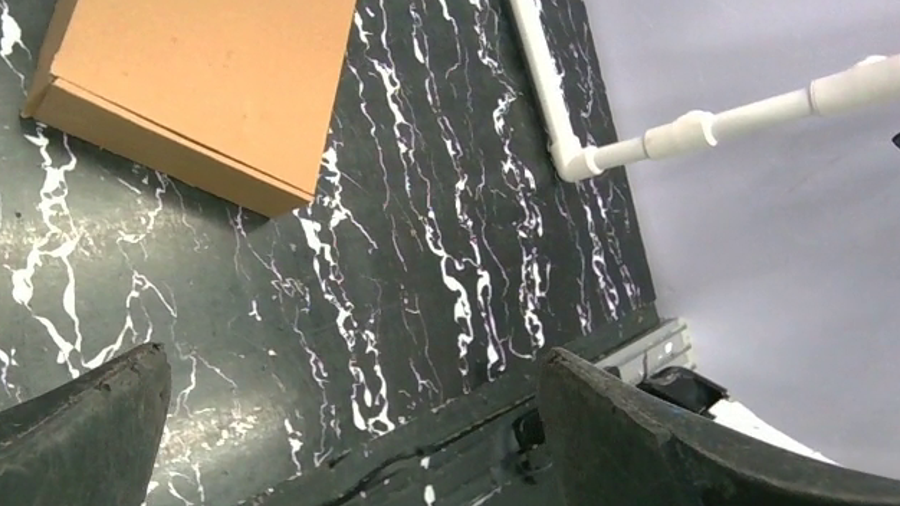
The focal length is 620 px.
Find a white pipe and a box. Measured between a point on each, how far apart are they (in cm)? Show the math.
White pipe: pixel (564, 145), depth ~ 72.0 cm
Box: pixel (196, 42), depth ~ 40.6 cm
Difference in the image plane ~ 34.4 cm
Depth difference = 72.0 - 40.6 = 31.4 cm
Straight-line distance = sqrt(difference in the image plane**2 + depth difference**2) = sqrt(34.4**2 + 31.4**2) = 46.6 cm
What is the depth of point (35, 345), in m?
0.381
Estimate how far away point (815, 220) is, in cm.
71.6
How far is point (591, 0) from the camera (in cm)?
85.5
